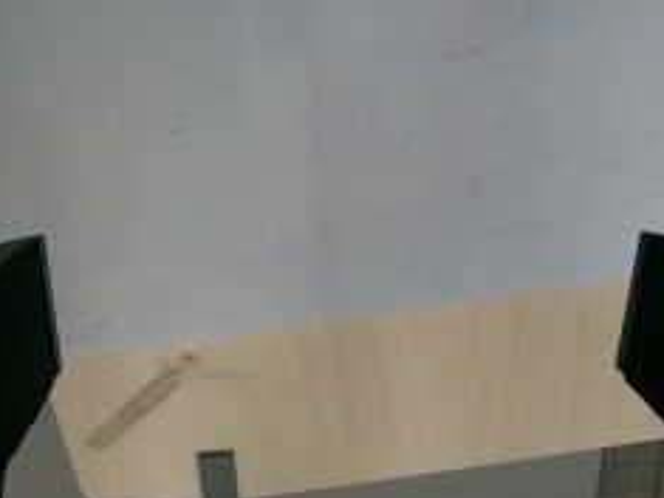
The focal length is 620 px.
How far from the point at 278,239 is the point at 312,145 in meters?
0.045

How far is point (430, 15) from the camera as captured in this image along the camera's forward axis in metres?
0.250

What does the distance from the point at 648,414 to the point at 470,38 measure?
240mm

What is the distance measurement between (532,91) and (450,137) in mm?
38

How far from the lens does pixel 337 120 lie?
261 millimetres

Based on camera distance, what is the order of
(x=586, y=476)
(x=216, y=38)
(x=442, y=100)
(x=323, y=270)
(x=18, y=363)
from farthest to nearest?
1. (x=586, y=476)
2. (x=323, y=270)
3. (x=442, y=100)
4. (x=216, y=38)
5. (x=18, y=363)

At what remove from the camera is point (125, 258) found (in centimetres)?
27.4

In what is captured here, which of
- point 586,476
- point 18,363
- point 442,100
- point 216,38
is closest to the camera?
point 18,363

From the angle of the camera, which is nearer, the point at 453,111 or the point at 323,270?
the point at 453,111

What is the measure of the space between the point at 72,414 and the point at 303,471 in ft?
0.435

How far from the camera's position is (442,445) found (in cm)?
35.7

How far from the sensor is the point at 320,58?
0.823ft

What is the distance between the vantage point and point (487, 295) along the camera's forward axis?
11.88 inches

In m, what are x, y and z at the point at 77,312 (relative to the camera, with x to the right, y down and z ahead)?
(-0.121, 0.030, 0.282)

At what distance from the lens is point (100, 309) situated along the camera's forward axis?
0.926 feet

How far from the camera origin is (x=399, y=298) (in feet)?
0.974

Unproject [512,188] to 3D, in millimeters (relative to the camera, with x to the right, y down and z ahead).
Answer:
(80, -28, 283)

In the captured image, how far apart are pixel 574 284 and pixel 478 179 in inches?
2.89

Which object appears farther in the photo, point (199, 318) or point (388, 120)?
point (199, 318)

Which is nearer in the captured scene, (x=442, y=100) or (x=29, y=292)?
(x=29, y=292)

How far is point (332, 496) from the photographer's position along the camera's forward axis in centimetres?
118.8

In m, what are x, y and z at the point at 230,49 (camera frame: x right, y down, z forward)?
(-0.042, -0.082, 0.245)

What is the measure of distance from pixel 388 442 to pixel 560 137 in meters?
0.187
